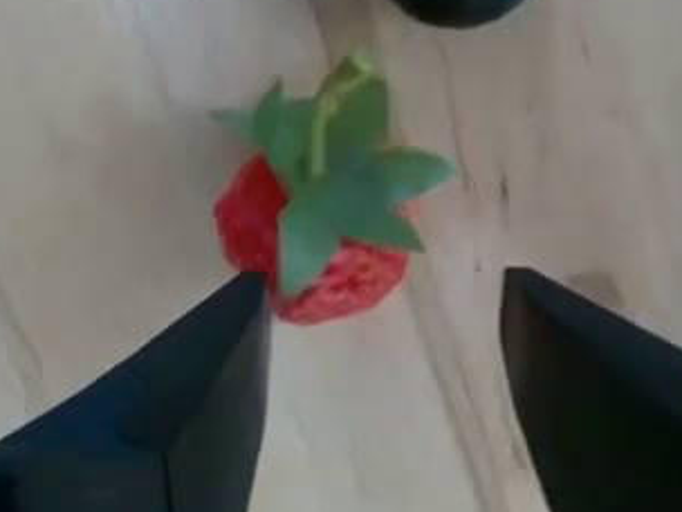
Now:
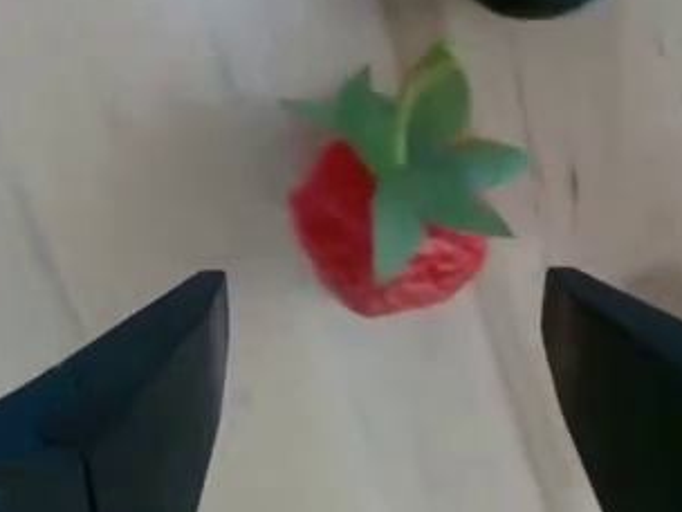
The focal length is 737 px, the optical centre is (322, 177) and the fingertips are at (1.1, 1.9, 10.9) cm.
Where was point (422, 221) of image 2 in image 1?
[334, 233]
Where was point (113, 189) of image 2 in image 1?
[48, 196]
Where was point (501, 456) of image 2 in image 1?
[437, 458]
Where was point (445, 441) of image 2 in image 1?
[381, 443]
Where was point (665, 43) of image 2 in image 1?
[590, 50]
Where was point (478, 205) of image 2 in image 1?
[393, 216]
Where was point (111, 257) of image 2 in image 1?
[48, 263]
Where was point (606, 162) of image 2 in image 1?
[537, 165]
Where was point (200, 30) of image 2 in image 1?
[132, 36]
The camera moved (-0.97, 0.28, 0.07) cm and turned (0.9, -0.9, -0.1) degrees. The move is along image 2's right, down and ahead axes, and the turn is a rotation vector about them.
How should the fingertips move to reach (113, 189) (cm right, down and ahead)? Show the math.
In image 1: (48, 196)
Lens distortion: small
With the camera's turn undone = (48, 196) rotated by (-0.9, 0.9, 0.1) degrees = (61, 207)
Disparity in x = 61 - 113 = -52 px
Pixels from centre = 61 - 322 = -261 px
Depth = (focal length * move right - pixels from centre * move ahead) / disparity = (737 * (-0.97) - (-261) * 0.07) / (-52) = (-714.89 - (-18.27)) / (-52) = -696.62 / (-52) = 13.4 cm
Right of the camera = (x - centre x) * depth / focal length = (113 - 322) * 13.4 / 737 = -3.8 cm
Down from the camera = (y - centre y) * depth / focal length = (189 - 177) * 13.4 / 737 = 0.2 cm
From the fingertips = (right, down, depth) - fingertips = (-3.8, 0.2, 13.4) - (1.1, 1.9, 10.9) = (-4.9, -1.7, 2.5) cm
Between the fingers? no
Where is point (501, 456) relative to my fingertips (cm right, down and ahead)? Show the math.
In image 1: (437, 458)
Lens distortion: small
With the camera's turn undone = (437, 458) rotated by (-0.9, 0.9, 0.1) degrees = (449, 472)
Disparity in x = 449 - 501 = -52 px
Pixels from centre = 449 - 322 = 127 px
Depth = (focal length * move right - pixels from centre * move ahead) / disparity = (737 * (-0.97) - 127 * 0.07) / (-52) = (-714.89 - 8.89) / (-52) = -723.78 / (-52) = 13.9 cm
Right of the camera = (x - centre x) * depth / focal length = (501 - 322) * 13.9 / 737 = 3.4 cm
Down from the camera = (y - centre y) * depth / focal length = (456 - 177) * 13.9 / 737 = 5.3 cm
From the fingertips = (right, down, depth) - fingertips = (3.4, 5.3, 13.9) - (1.1, 1.9, 10.9) = (2.3, 3.4, 3.0) cm
Between the fingers? no
